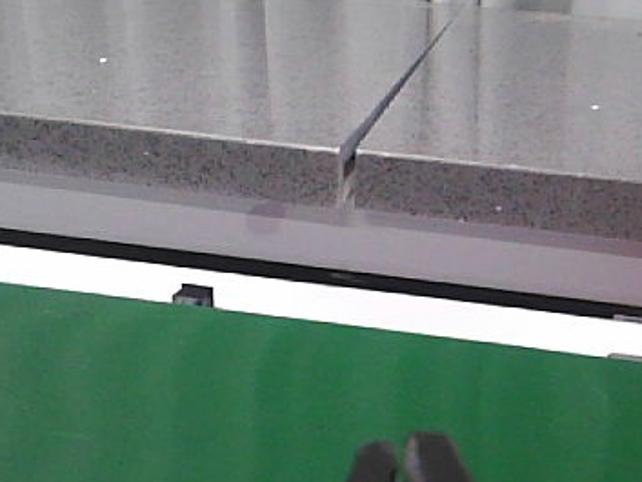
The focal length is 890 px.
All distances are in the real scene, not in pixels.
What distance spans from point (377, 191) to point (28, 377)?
0.827ft

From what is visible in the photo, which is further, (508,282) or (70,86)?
(70,86)

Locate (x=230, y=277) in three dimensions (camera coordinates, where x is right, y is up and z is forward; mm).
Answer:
(-59, -24, 595)

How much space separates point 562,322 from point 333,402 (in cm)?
25.1

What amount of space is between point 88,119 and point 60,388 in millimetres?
269

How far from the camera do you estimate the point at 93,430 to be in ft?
1.060

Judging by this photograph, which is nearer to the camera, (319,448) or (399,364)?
(319,448)

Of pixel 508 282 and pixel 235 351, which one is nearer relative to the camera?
pixel 235 351

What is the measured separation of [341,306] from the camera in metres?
0.558

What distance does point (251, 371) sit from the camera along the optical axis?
35.9 centimetres

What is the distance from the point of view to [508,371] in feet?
1.186

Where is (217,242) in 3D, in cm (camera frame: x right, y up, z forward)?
(-6.9, -0.1, 60.4)

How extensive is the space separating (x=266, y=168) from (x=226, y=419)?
24.8 cm

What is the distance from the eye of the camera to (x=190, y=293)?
1.780ft

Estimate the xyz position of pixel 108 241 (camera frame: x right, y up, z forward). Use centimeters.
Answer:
(-14.4, 0.0, 62.5)

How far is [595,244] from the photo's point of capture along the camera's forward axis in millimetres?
535

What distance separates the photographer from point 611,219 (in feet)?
1.684

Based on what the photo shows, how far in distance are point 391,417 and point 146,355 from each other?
105mm

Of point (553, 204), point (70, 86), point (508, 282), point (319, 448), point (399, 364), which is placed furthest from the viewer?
point (70, 86)

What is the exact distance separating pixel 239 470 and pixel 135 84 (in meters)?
0.417

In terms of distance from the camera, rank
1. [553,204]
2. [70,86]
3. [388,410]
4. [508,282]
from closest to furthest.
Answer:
1. [388,410]
2. [553,204]
3. [508,282]
4. [70,86]

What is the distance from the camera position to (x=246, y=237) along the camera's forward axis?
1.957ft

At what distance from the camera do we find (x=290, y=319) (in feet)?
1.299
